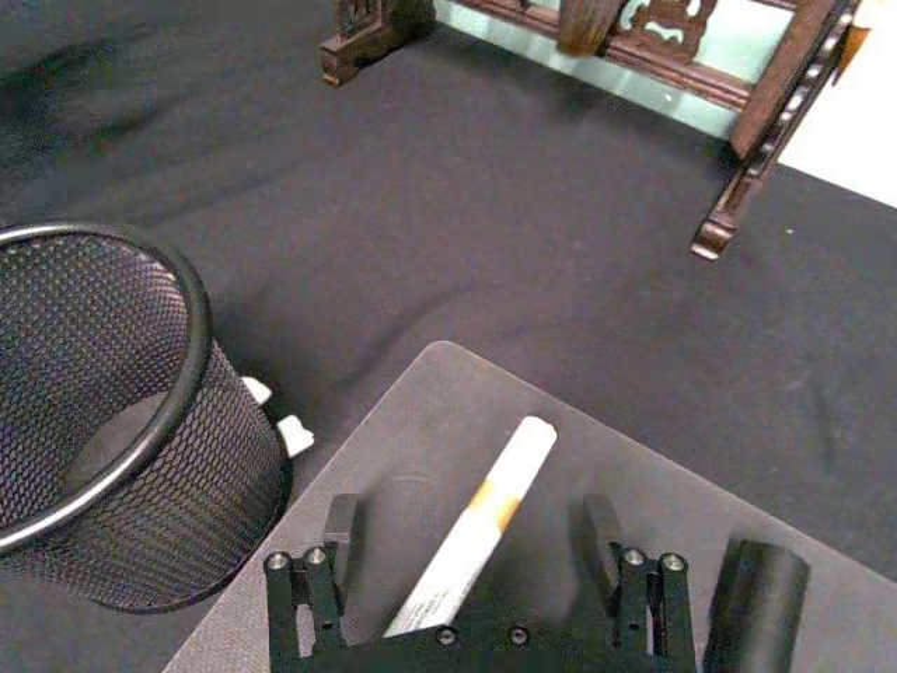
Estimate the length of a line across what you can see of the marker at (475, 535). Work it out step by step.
Real size ≈ 1.5 cm
Edges: (456, 523), (493, 547)
Size in the image = √((493 − 456)² + (547 − 523)²) = 44 px
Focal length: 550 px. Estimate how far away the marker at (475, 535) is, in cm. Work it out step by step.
Depth = focal length × real size / size in the image = 550 × 1.5 / 44 = 18.8 cm
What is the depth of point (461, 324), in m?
0.248
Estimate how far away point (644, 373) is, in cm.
23.5
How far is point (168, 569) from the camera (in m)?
0.155
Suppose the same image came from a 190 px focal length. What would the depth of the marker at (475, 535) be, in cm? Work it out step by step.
Depth = focal length × real size / size in the image = 190 × 1.5 / 44 = 6.5 cm
